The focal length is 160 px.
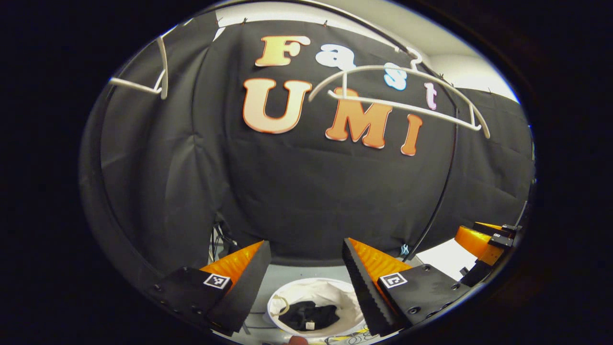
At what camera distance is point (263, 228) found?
0.870 meters

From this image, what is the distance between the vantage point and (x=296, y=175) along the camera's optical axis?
781 millimetres

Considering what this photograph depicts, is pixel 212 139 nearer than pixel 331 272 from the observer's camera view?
Yes

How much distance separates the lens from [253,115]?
674 millimetres

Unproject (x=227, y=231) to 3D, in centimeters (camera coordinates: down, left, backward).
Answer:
(44.3, 51.5, -85.5)

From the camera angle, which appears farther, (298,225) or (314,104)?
(298,225)

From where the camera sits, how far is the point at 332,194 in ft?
2.651

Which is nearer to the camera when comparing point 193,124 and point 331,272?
point 193,124

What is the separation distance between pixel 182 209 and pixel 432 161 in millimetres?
1526

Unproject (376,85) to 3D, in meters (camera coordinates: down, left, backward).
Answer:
(-0.568, -0.404, -0.667)

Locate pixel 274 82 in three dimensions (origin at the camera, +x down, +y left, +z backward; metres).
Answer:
(-0.510, 0.154, -0.623)

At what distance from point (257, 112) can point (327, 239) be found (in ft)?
3.024

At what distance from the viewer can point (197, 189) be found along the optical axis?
66.0 centimetres

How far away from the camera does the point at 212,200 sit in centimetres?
76.2

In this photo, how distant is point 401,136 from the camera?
28.80 inches

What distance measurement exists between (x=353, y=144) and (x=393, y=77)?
590mm

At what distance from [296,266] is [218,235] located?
603mm

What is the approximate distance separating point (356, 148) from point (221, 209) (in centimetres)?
87.3

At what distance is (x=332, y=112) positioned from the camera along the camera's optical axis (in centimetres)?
69.4

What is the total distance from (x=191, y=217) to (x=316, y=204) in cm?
69.2

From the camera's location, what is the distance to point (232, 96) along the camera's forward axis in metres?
0.629
